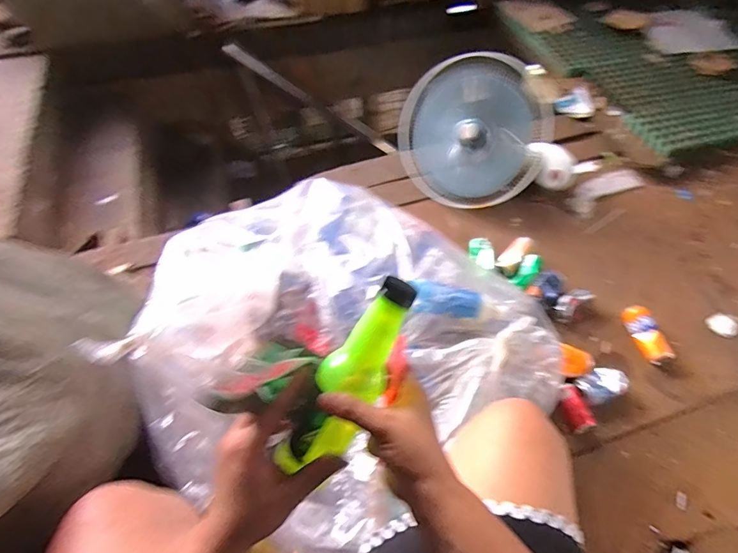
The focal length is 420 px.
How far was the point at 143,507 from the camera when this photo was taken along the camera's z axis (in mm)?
519

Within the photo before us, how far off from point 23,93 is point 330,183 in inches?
56.42

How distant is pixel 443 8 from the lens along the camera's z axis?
2.16 meters

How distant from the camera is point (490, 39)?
2.32 meters

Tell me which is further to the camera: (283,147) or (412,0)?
(283,147)

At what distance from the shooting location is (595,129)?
142.2 centimetres

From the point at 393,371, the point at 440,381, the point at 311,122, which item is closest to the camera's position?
the point at 393,371

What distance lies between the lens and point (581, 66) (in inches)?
61.58

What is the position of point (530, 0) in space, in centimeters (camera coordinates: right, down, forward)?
(72.0, -122.7, 178.4)

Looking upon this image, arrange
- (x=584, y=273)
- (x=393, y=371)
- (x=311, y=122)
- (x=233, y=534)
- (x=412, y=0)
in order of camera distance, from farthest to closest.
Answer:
(x=311, y=122) → (x=412, y=0) → (x=584, y=273) → (x=393, y=371) → (x=233, y=534)

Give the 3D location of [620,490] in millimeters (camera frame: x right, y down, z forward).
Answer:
(549, 465, 851)

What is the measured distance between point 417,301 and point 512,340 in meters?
0.20

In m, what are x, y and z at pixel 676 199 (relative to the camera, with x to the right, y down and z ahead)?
(0.941, -0.236, 1.174)

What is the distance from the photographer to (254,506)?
321mm

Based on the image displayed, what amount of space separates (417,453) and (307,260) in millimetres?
654

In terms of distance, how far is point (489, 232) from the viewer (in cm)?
123.7

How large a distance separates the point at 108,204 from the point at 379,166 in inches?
41.66

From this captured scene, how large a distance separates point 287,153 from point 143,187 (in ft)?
3.09

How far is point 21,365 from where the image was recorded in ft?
1.91

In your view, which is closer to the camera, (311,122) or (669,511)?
(669,511)

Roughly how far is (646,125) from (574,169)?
0.33 meters

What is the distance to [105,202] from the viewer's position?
1678 mm
